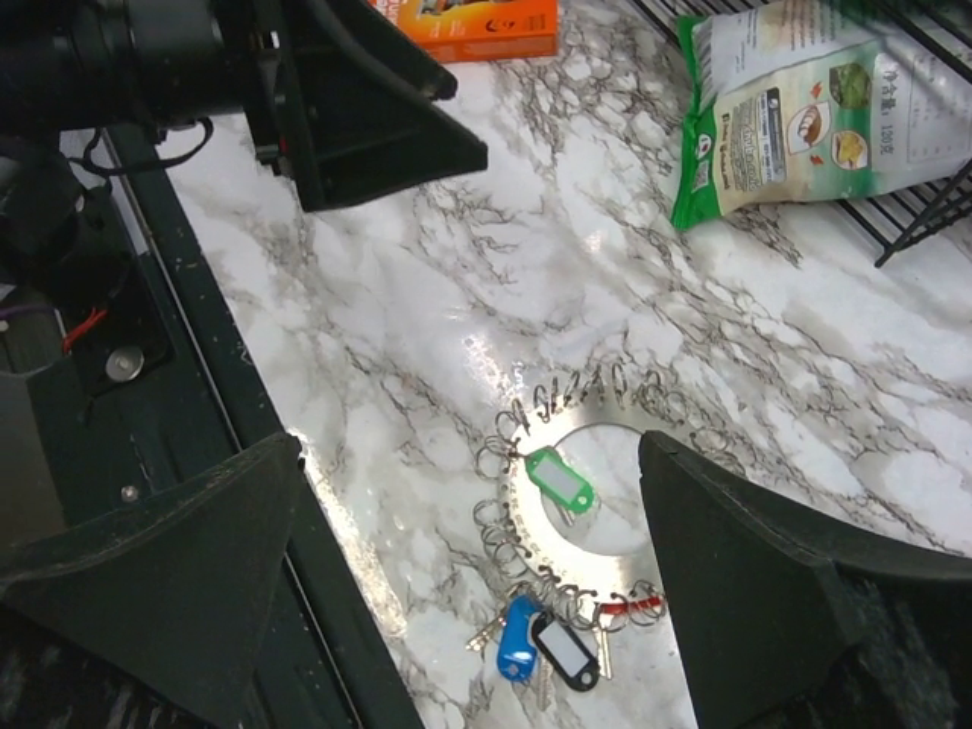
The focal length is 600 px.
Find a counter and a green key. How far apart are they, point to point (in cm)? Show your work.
Counter: at (456, 274), depth ≈ 45.8 cm
Green key: at (558, 479), depth ≈ 38.9 cm
Gap across the image ≈ 16.0 cm
Depth gap = 45.8 - 38.9 = 6.9 cm
Total distance = sqrt(gap across the image^2 + depth gap^2) = sqrt(16.0^2 + 6.9^2) = 17.4 cm
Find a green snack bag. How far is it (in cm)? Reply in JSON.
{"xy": [790, 122], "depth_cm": 38.1}
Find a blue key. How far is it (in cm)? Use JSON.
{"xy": [517, 638], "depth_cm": 35.1}
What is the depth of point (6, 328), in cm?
48.5
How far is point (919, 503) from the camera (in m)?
0.360
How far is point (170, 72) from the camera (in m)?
0.235
